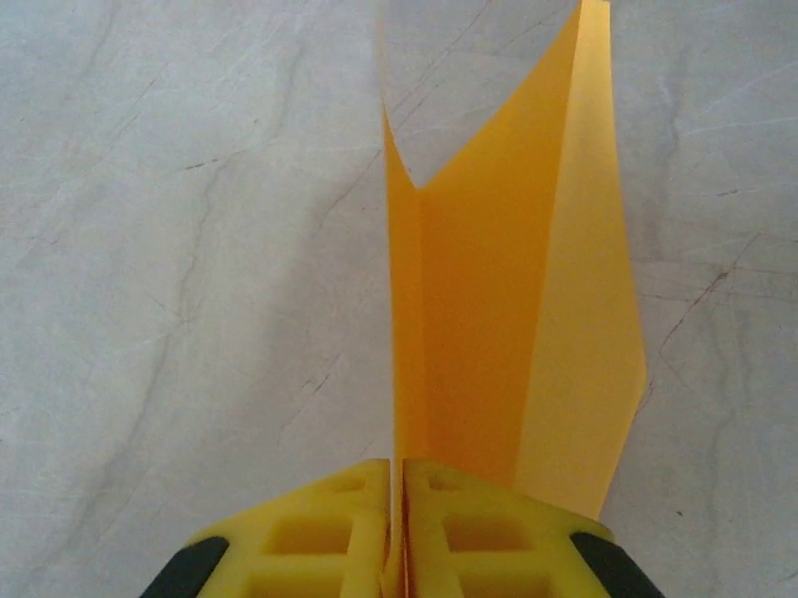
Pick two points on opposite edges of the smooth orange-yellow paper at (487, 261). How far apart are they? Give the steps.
True size: about 7.5 cm
Edge pixels: (390, 265), (627, 257)
Size in the image = sqrt((627 - 390)^2 + (265 - 257)^2) = 237 px
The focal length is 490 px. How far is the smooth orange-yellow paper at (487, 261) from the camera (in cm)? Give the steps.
Depth = focal length * true size / size in the image = 490 * 7.5 / 237 = 15.5 cm
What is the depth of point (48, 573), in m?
0.207
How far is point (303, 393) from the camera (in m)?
0.174
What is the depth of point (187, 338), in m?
0.199
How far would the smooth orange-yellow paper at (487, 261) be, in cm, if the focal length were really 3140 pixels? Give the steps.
Depth = focal length * true size / size in the image = 3140 * 7.5 / 237 = 99.4 cm
